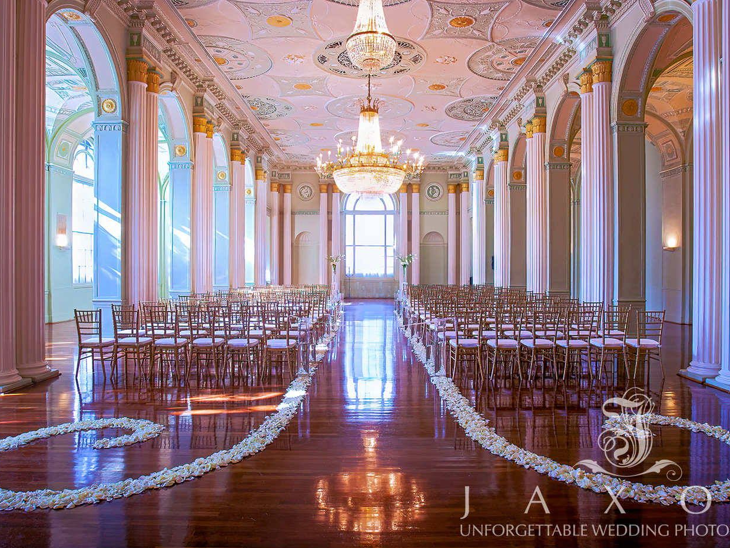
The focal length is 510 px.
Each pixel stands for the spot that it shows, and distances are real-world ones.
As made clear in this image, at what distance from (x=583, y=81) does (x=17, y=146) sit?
941 cm

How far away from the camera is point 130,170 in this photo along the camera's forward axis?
371 inches

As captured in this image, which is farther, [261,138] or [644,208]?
[261,138]

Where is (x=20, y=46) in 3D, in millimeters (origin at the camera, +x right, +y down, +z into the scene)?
(-4226, -2790, 6207)

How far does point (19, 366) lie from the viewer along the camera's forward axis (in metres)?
6.34

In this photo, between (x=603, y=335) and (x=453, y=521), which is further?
(x=603, y=335)

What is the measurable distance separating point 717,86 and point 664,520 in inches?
220

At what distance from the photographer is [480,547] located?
268cm

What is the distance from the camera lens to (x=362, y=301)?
946 inches

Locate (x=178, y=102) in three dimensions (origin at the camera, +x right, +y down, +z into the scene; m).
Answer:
(-4.46, -4.11, 12.09)

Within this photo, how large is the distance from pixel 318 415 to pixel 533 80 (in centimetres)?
1118

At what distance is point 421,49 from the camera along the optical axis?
11561 mm

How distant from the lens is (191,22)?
33.5 feet

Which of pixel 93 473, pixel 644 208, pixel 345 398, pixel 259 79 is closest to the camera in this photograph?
pixel 93 473

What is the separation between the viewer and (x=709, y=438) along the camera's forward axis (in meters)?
4.28

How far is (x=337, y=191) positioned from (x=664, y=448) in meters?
22.8

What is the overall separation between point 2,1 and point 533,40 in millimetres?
9771

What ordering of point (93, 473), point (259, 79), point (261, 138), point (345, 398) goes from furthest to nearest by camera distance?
point (261, 138) > point (259, 79) > point (345, 398) > point (93, 473)

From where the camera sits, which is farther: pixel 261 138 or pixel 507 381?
pixel 261 138

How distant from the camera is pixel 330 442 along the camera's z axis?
14.0 feet

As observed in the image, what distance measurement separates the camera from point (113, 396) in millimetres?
5805

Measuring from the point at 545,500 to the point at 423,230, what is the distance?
2322 centimetres

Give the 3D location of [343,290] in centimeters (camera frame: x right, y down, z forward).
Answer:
(-109, 81, 2581)
